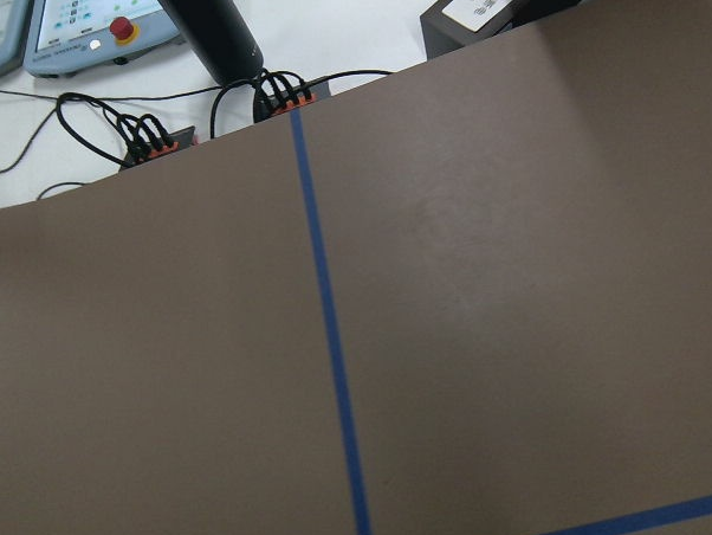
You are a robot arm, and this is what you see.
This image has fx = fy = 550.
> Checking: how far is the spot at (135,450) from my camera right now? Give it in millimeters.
436 mm.
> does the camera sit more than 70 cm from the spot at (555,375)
Nope.
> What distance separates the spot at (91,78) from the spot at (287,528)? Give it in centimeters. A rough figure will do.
67 cm.
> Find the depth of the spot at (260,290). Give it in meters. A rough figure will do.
0.46 m.
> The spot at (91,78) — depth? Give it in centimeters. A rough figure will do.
77 cm.
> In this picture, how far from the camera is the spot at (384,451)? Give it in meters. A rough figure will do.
0.39 m.
